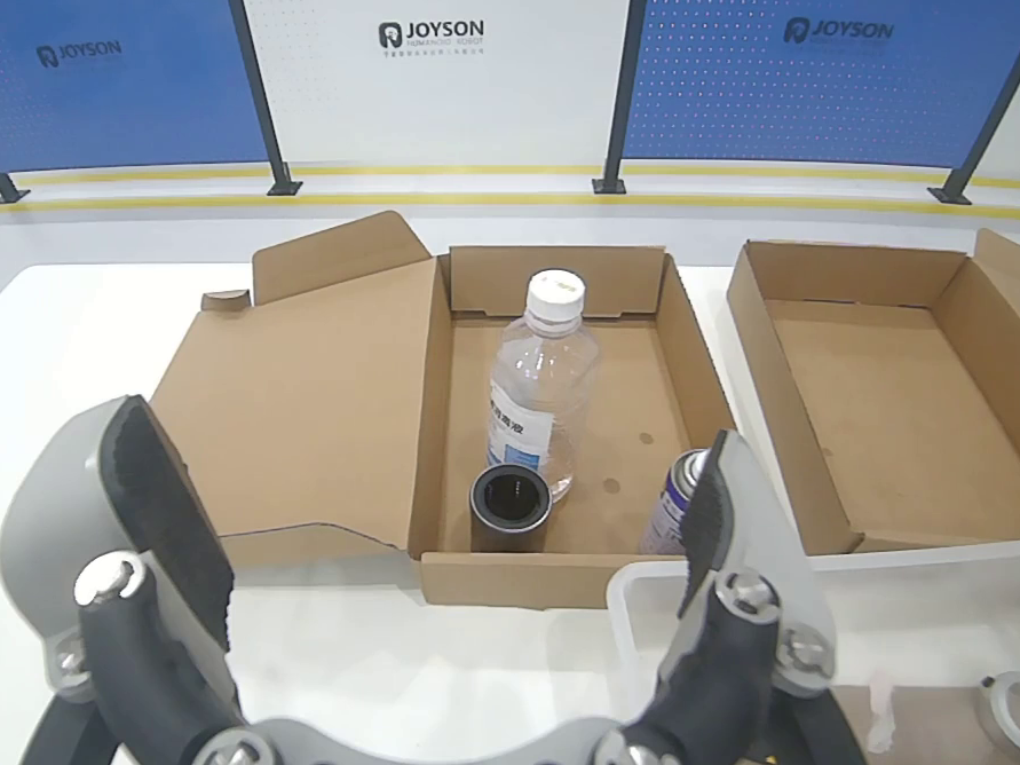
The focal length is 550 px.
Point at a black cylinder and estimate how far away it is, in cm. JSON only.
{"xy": [507, 509], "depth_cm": 35.3}
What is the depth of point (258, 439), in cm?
42.7
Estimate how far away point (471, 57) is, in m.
2.08
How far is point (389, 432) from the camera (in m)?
0.39
